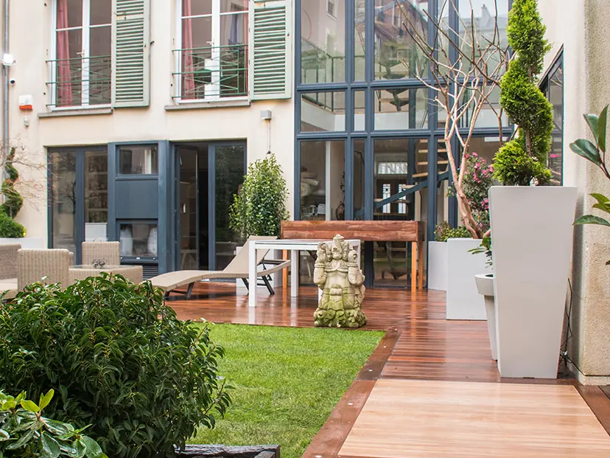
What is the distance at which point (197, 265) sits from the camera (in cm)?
1286

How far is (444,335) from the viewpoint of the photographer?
6.55m

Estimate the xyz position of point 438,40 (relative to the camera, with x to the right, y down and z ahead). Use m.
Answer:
(1.92, -2.70, 11.65)

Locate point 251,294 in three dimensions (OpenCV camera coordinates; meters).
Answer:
(-0.62, 0.76, 9.25)

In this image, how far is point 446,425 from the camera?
3505 mm

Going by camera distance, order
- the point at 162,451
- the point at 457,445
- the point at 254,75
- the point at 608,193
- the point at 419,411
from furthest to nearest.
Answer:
the point at 254,75, the point at 608,193, the point at 419,411, the point at 457,445, the point at 162,451

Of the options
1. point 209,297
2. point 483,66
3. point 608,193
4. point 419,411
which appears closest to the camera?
point 419,411

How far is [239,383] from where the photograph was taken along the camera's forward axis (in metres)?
4.58

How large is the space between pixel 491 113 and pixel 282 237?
340 centimetres

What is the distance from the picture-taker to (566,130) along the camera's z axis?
5136 millimetres

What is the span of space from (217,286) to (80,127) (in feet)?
11.7

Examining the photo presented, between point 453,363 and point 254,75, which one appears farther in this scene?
point 254,75

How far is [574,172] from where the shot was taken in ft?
16.4

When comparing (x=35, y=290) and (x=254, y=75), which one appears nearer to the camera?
(x=35, y=290)

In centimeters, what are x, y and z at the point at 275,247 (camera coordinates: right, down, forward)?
(-34, 21, 902)

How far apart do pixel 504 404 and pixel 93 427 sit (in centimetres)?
242

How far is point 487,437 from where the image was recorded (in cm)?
328

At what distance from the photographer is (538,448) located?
310 cm

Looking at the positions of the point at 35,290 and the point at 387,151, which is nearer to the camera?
the point at 35,290

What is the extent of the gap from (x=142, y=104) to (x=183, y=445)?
10.8 meters

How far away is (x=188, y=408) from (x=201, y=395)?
3.8 inches

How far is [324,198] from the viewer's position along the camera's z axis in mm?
12038

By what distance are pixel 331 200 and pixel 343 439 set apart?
886 cm
